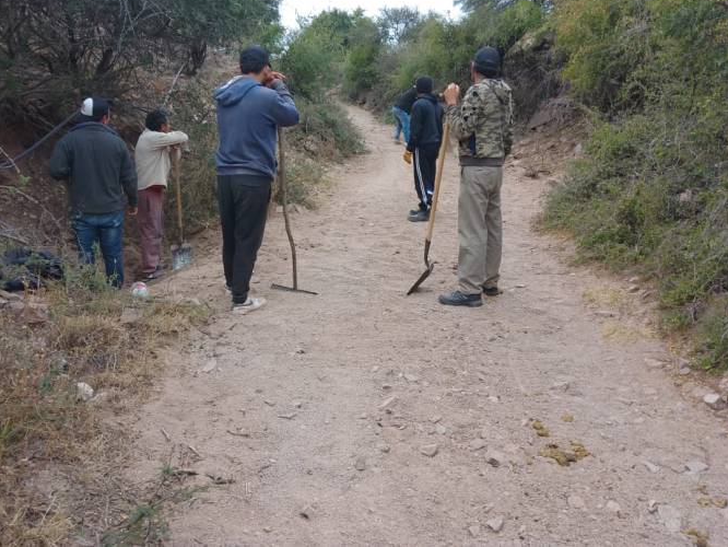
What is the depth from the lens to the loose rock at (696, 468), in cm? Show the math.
Opposite edges: (685, 468), (708, 468)
Real span parallel to the image plane ≈ 11.2 cm
Span in pixels = 708 − 685 = 23 px
Focal length ≈ 650 px
Distance = focal length × real span ÷ span in pixels = 650 × 11.2 ÷ 23 = 316.5 cm
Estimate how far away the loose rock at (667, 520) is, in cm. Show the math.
Opposite edges: (669, 505), (669, 531)
Real span parallel to the image plane ≈ 11.1 cm
Span in pixels = 531 − 505 = 26 px
Distance = focal length × real span ÷ span in pixels = 650 × 11.1 ÷ 26 = 277.5 cm
